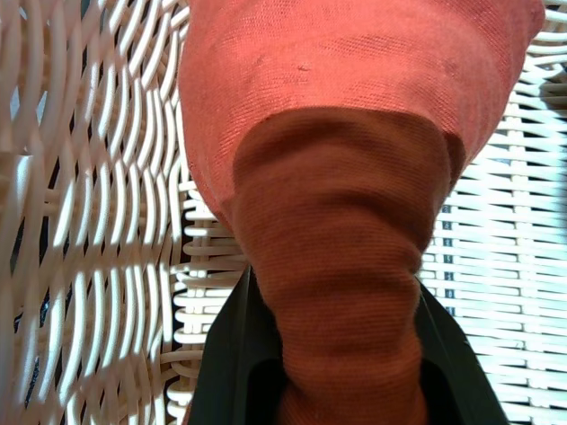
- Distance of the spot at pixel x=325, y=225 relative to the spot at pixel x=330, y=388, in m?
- around 0.029 m
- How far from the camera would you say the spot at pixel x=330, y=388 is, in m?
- around 0.062 m
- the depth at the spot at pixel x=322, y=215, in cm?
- around 6.0 cm
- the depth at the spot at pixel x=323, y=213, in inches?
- around 2.4 in
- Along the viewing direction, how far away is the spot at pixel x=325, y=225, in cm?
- around 6.0 cm
